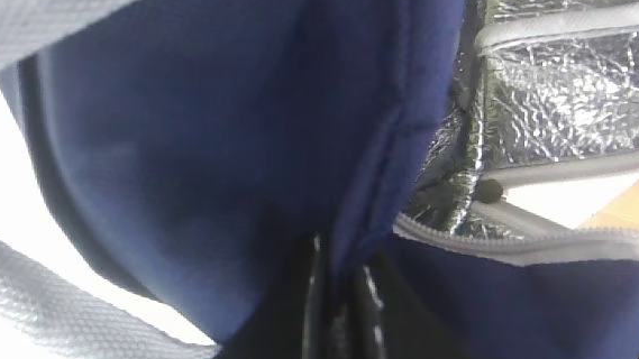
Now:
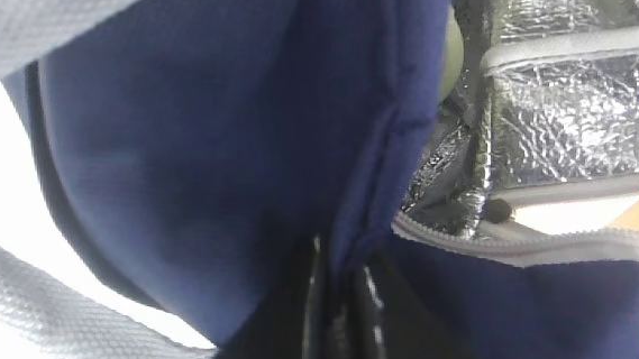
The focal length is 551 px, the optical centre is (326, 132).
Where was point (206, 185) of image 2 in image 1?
[197, 167]
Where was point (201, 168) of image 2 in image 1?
[193, 151]
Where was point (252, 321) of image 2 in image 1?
on the gripper
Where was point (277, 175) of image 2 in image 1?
[270, 157]
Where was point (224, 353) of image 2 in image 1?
on the gripper
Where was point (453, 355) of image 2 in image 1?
on the gripper
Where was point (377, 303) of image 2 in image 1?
on the gripper
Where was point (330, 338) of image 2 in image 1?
on the gripper
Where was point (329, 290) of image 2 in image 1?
on the gripper
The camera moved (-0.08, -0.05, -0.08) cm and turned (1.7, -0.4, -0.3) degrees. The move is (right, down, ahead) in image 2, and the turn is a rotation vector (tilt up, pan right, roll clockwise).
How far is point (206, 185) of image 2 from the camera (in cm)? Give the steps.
In image 1: (197, 167)
Lens distortion: small
With the camera's turn undone = (197, 167) rotated by (-1.7, 0.4, 0.3) degrees = (201, 183)
Shift in x = 201 - 206 = -5 px, too small to triangulate
Depth: about 13.1 cm
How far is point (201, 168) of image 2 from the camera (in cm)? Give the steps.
In image 1: (193, 151)
Lens distortion: small
With the camera's turn undone = (193, 151) rotated by (-1.7, 0.4, 0.3) degrees = (197, 167)
Shift in x = 197 - 201 = -4 px, too small to triangulate
Depth: about 13.2 cm
